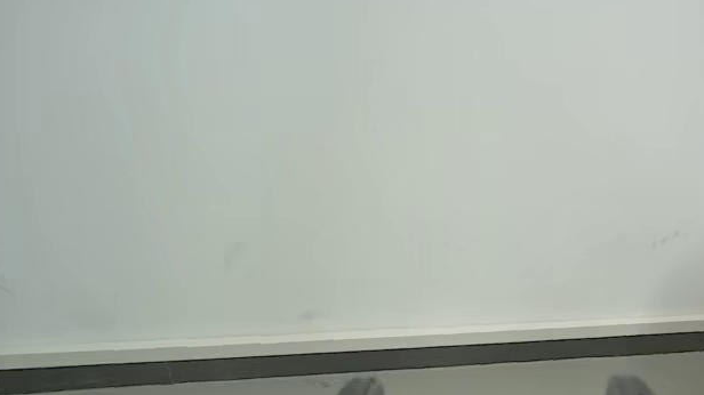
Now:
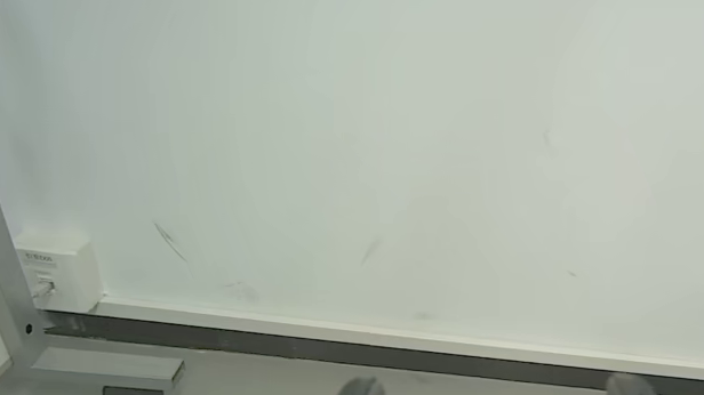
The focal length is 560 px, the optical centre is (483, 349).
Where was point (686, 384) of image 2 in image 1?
[598, 343]
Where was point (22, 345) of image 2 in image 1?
out of view
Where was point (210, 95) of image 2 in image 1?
out of view
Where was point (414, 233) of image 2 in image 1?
[277, 228]
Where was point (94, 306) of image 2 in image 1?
out of view
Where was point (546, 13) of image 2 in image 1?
out of view
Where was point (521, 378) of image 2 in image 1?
[429, 364]
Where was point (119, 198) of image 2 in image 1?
out of view
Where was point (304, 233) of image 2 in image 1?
[150, 246]
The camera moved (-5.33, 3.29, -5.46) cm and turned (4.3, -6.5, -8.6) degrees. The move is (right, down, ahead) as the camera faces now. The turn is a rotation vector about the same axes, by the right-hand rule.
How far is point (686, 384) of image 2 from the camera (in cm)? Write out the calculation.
Match in image 1: (598, 343)
Lens distortion: small
Corrected for the turn = (598, 343) rotated by (-4.3, 6.5, 8.6) degrees = (663, 408)
Parallax in y = 408 - 384 = 24 px
Pixels from centre = 408 - 349 = 59 px
Depth = (focal length * move down - pixels from centre * move ahead) / parallax = (560 * 3.29 - 59 * (-5.46)) / 24 = (1842.4 - (-322.14)) / 24 = 2164.54 / 24 = 90.2 cm
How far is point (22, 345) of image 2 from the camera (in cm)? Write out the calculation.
Match in image 1: out of view, so can't triangulate
Depth by eye ≈ 62.7 cm
